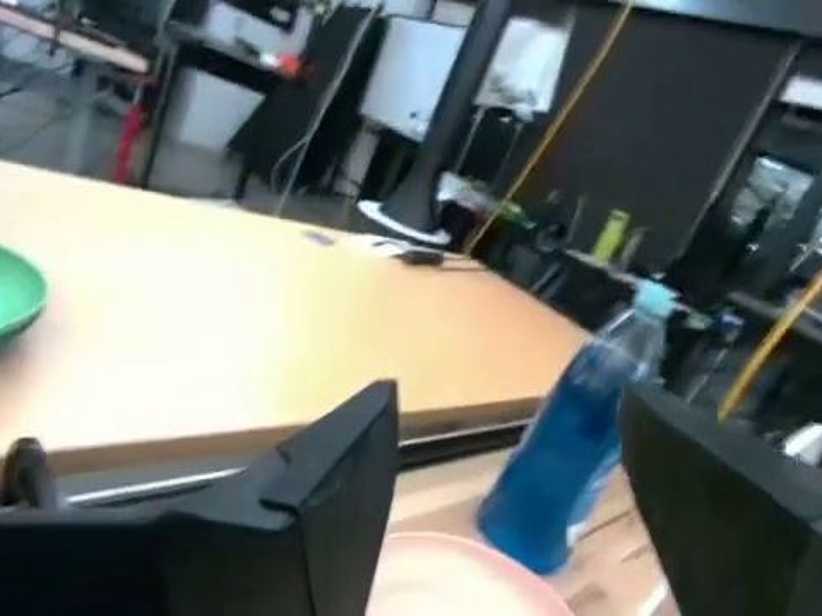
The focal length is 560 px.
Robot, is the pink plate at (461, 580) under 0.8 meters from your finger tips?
yes

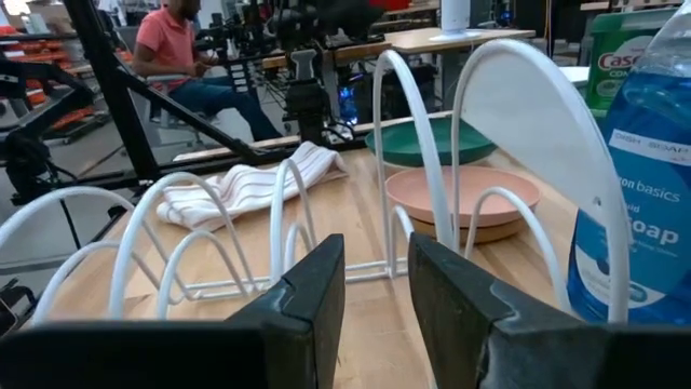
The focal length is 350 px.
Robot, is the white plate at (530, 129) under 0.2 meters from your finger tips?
yes

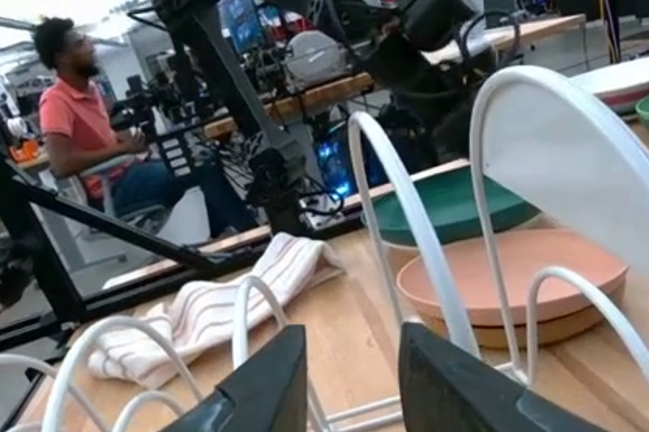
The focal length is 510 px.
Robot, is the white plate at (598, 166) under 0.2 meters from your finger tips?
yes

